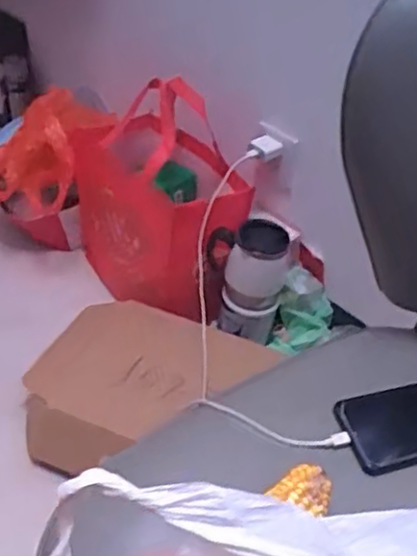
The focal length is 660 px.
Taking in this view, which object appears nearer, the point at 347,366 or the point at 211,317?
the point at 347,366

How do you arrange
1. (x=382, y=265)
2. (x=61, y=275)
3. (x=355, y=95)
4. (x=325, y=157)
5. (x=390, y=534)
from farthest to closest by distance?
(x=61, y=275), (x=325, y=157), (x=382, y=265), (x=355, y=95), (x=390, y=534)

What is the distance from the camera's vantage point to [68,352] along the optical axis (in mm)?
1145

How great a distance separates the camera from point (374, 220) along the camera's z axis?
0.618 meters

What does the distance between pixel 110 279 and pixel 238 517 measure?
98.2cm

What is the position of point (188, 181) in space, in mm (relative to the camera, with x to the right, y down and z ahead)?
(-36, -177, 1209)

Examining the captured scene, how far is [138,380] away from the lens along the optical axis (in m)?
1.056

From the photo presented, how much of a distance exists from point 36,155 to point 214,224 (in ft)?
1.182

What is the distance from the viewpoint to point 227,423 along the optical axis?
542mm

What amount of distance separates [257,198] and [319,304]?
0.217m

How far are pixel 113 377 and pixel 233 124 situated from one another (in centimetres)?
47.0

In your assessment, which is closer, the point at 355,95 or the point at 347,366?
the point at 355,95

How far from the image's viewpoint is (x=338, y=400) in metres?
0.557

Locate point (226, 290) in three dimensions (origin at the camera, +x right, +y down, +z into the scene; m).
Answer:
(0.031, 0.022, 1.144)

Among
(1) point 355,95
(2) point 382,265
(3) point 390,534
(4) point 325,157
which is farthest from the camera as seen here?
(4) point 325,157

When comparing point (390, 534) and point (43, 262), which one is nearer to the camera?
point (390, 534)

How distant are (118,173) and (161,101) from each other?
0.142 meters

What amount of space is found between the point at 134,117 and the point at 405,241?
689 mm

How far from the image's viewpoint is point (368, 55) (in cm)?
48.5

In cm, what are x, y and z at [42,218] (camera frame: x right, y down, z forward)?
(-32.2, -11.6, 130.9)

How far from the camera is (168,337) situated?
1.076 m

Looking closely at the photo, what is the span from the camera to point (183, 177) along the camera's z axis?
119.6 centimetres

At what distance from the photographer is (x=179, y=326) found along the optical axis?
108.9 centimetres
